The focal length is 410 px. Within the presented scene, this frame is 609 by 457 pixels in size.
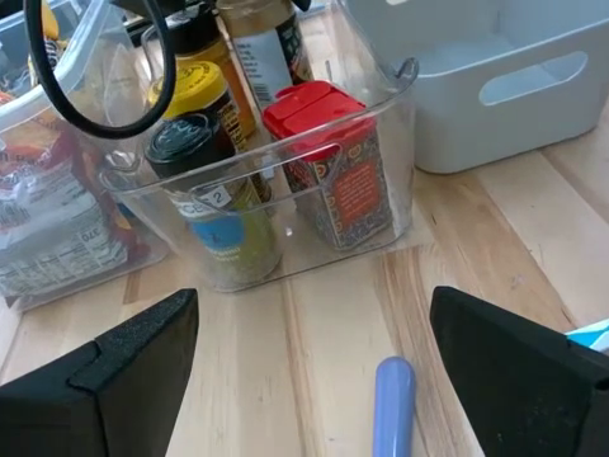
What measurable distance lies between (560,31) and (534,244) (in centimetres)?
18.4

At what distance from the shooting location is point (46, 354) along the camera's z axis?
0.894 ft

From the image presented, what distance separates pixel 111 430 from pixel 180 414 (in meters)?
0.176

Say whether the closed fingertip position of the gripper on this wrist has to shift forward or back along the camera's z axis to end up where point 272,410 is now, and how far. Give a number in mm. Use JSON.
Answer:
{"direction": "forward", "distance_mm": 100}

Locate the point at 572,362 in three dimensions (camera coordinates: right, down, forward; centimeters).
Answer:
(4.2, 2.1, 6.7)

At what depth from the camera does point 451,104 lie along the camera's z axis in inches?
9.40

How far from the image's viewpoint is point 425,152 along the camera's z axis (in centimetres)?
27.6

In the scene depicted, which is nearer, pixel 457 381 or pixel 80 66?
pixel 457 381

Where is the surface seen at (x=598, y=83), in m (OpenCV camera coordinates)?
(0.165, -0.082, 0.242)

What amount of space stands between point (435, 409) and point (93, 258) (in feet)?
0.779

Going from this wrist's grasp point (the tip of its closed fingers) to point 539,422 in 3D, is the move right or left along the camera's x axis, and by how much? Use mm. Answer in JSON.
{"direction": "right", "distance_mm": 36}

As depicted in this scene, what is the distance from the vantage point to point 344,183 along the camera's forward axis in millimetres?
213

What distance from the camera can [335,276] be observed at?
25.4 centimetres

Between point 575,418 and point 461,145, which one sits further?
point 461,145

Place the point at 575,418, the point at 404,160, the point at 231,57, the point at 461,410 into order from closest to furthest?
the point at 575,418 < the point at 461,410 < the point at 404,160 < the point at 231,57

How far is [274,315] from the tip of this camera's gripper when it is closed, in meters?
0.142

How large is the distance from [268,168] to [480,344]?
0.129 metres

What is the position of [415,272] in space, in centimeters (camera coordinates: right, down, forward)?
(6.3, 2.5, 24.1)

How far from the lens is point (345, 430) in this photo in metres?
0.194

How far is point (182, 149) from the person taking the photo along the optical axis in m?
0.201

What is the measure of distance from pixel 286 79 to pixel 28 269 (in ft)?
0.787

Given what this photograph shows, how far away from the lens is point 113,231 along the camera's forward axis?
10.94 inches

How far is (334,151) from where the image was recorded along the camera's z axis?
19.8cm

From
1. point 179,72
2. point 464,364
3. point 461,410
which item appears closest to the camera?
point 464,364

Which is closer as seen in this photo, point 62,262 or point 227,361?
point 227,361

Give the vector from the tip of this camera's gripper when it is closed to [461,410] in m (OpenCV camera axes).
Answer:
(0.067, 0.062, 0.078)

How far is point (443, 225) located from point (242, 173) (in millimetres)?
134
